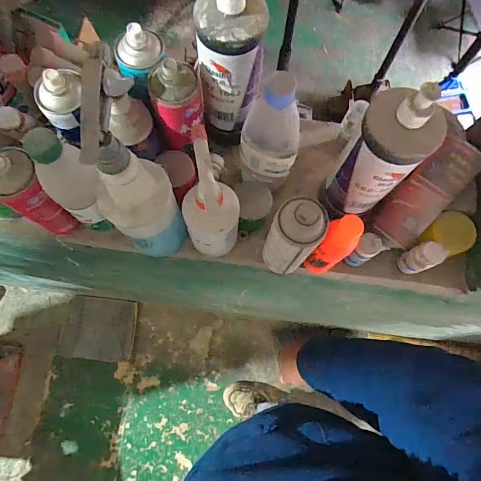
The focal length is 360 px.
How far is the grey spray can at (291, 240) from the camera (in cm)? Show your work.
Edge pixels: (320, 203), (265, 265)
True span ≈ 10.4 cm
Apparent span = √((320 - 265)² + (265 - 203)²) = 83 px
Depth = focal length × true span / apparent span = 360 × 10.4 / 83 = 45.1 cm
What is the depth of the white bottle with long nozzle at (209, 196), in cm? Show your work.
Edge pixels: (204, 125), (193, 245)
True span ≈ 14.7 cm
Apparent span = √((204 - 193)² + (245 - 125)²) = 121 px
Depth = focal length × true span / apparent span = 360 × 14.7 / 121 = 43.7 cm
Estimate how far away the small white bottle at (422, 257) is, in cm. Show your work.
Edge pixels: (398, 268), (444, 247)
True span ≈ 7.3 cm
Apparent span = √((444 - 398)² + (268 - 247)²) = 51 px
Depth = focal length × true span / apparent span = 360 × 7.3 / 51 = 51.5 cm
